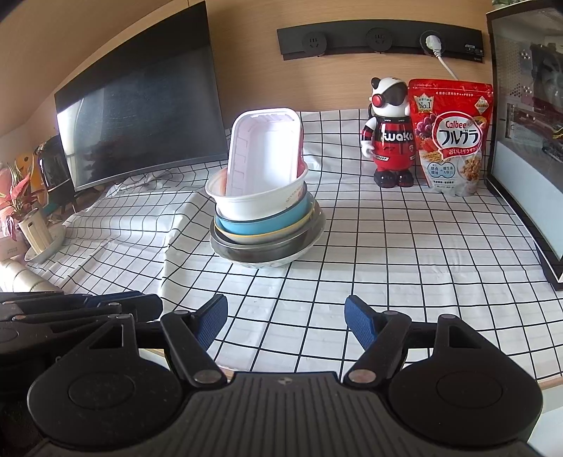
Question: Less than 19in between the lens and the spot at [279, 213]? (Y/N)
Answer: Y.

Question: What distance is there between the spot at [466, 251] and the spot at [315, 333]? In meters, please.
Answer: Approx. 0.275m.

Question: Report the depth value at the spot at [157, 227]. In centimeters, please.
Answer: Approx. 52.9cm.

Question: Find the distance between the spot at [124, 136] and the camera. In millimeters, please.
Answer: Approx. 639mm.

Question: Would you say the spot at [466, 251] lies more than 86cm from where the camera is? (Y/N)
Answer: N.

